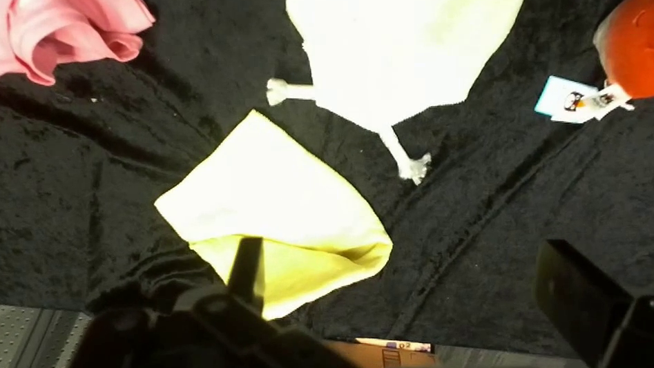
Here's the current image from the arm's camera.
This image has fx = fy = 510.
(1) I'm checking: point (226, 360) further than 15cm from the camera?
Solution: nope
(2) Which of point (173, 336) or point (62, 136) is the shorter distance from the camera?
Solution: point (173, 336)
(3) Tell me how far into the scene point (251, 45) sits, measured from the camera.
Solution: about 43.1cm
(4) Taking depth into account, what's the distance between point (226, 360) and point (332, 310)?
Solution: about 50.5cm
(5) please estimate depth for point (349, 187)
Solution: about 49.4cm
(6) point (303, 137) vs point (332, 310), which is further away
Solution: point (332, 310)
